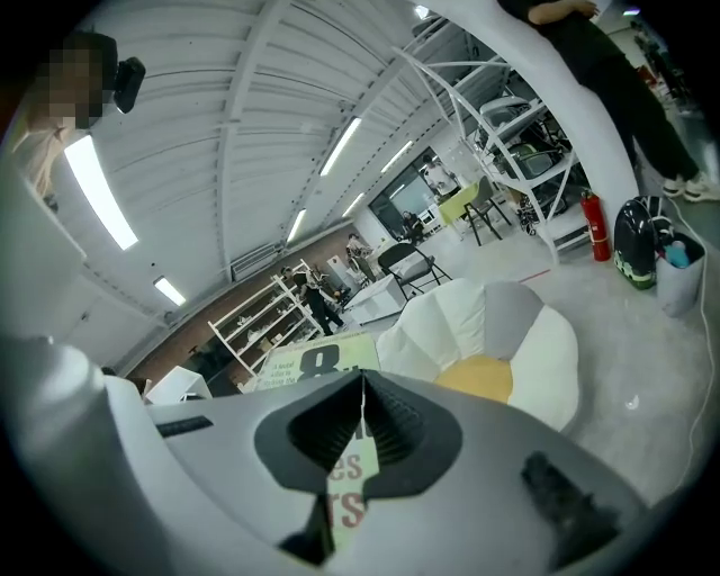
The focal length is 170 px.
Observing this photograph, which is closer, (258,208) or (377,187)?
(258,208)

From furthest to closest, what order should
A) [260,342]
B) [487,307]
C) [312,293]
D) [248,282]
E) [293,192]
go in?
[248,282], [260,342], [293,192], [312,293], [487,307]

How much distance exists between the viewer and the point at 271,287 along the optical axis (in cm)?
476.1

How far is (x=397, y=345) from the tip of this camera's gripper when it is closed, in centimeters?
81.4

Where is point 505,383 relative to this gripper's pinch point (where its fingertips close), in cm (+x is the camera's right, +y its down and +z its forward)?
(56.1, 31.8, 39.1)

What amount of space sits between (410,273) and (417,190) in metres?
4.18

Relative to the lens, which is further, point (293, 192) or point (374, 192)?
point (374, 192)

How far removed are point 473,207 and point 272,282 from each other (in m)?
5.07

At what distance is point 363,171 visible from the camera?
4827 millimetres

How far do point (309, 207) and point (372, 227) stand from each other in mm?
2069

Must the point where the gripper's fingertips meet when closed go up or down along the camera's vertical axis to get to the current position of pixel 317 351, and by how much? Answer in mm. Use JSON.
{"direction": "down", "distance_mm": 50}

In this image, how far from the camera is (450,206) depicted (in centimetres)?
279.6

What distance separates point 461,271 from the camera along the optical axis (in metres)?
2.11

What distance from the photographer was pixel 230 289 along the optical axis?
4.36 metres

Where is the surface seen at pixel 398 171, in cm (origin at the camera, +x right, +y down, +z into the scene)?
(112.8, -372.5, 477.5)

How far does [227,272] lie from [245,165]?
10.060 ft

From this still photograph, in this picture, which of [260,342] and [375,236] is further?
[375,236]

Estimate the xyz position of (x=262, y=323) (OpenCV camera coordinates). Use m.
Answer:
(-2.826, 0.995, 4.330)

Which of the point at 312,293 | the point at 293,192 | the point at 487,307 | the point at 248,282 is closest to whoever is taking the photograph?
the point at 487,307

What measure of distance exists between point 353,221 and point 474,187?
154.65 inches

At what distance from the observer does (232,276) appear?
13.992ft

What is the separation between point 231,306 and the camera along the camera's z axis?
13.760ft

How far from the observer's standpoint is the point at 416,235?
5247mm

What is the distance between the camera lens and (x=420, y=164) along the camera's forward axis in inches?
176.54

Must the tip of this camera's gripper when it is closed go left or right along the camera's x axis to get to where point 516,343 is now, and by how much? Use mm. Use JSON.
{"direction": "right", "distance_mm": 651}

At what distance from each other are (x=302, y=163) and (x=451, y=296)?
3634mm

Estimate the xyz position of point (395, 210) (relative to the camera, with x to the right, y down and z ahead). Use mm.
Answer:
(1056, -2550, 5302)
